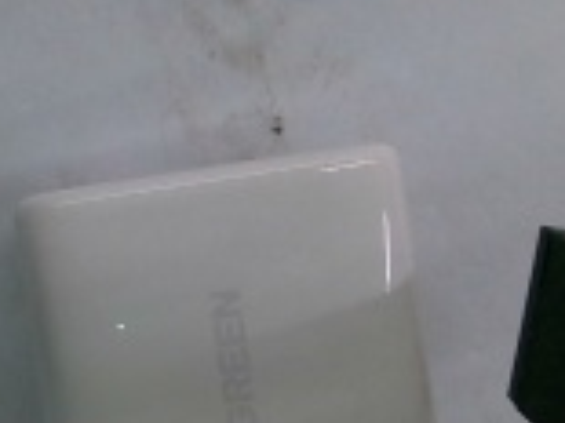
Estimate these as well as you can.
charger position in the image:
(235, 370)
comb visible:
no
